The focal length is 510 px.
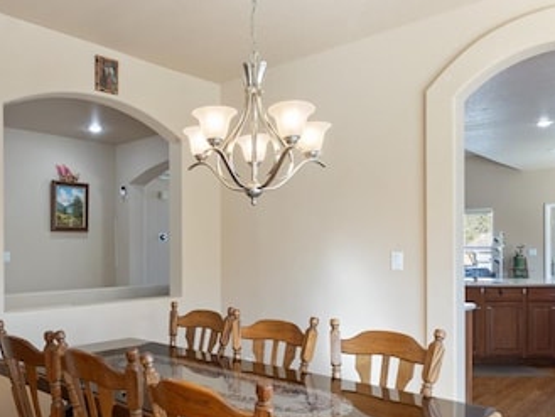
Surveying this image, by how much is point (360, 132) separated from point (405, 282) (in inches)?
41.1

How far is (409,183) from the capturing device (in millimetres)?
3487

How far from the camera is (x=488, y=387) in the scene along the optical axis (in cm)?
517

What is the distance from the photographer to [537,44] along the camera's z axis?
3.06m

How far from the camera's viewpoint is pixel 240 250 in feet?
14.0

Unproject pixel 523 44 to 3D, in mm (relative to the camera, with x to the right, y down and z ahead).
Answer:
(1262, -849, 3095)

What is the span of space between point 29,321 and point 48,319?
4.9 inches

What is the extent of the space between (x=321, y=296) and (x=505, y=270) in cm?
678

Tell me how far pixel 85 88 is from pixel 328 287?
2192mm

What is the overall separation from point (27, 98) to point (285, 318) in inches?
94.7

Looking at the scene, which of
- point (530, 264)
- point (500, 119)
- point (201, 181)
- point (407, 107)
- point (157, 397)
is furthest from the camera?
point (530, 264)

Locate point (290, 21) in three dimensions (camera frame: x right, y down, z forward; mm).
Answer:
(53, -1143, 3349)

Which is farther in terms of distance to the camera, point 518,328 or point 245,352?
point 518,328

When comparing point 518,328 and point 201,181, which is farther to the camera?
point 518,328

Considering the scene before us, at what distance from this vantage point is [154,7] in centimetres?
302

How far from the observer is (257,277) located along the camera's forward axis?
4.14 metres

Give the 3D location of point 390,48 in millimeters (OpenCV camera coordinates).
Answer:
(687, -1015, 3597)

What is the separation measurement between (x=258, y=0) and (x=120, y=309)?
219cm

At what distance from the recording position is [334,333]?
2241 mm

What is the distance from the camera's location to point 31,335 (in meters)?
2.96

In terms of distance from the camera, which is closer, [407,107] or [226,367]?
[226,367]

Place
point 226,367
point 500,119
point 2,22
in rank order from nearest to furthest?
point 226,367 → point 2,22 → point 500,119

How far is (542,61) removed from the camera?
4331 millimetres
